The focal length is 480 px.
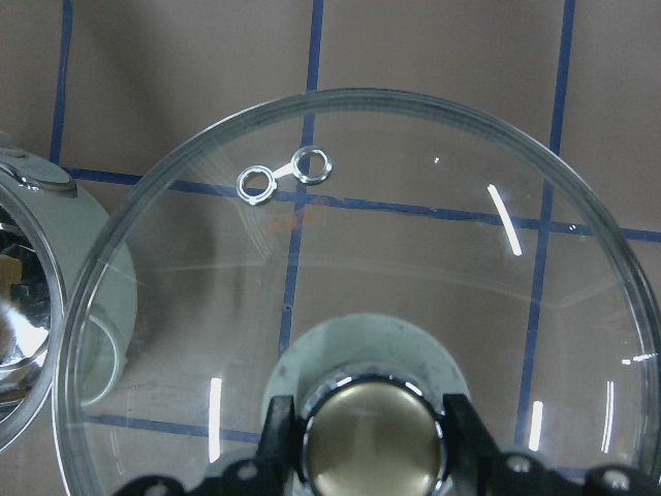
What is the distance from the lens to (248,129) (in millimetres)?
199

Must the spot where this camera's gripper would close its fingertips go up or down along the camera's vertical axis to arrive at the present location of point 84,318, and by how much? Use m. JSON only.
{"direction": "up", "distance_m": 0.030}

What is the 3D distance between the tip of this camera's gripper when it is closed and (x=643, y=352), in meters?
0.118

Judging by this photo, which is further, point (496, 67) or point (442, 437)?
point (496, 67)

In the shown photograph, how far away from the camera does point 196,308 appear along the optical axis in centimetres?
46.8

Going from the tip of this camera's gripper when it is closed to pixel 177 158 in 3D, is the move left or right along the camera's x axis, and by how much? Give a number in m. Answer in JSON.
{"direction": "left", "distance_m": 0.076}

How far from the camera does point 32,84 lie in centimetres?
46.2

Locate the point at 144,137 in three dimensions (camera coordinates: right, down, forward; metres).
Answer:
(-0.187, -0.104, 0.463)

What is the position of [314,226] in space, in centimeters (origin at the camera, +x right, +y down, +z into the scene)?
(-2.2, -1.8, 46.5)

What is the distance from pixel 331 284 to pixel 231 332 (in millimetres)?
108

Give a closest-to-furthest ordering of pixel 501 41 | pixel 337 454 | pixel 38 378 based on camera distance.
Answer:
pixel 337 454 < pixel 38 378 < pixel 501 41

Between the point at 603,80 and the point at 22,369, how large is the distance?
0.598 m

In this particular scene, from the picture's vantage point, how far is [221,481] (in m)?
0.107

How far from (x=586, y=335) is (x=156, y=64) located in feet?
1.607

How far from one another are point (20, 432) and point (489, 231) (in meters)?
0.420

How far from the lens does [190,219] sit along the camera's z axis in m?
0.462

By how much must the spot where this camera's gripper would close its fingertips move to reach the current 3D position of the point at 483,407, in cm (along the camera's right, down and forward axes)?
(13.3, 9.9, 30.7)

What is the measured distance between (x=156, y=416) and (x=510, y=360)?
34.1 centimetres

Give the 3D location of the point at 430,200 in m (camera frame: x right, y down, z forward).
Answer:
(0.090, -0.042, 0.460)

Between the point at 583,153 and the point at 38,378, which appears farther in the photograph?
the point at 583,153

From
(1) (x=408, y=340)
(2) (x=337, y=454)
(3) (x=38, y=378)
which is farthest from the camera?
(3) (x=38, y=378)

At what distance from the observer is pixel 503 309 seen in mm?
463

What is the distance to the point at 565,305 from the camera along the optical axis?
460 millimetres

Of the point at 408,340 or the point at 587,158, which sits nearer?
the point at 408,340

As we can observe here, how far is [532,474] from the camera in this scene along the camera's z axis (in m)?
0.106

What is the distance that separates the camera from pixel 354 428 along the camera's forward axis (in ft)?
0.434

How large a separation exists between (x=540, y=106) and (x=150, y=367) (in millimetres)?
452
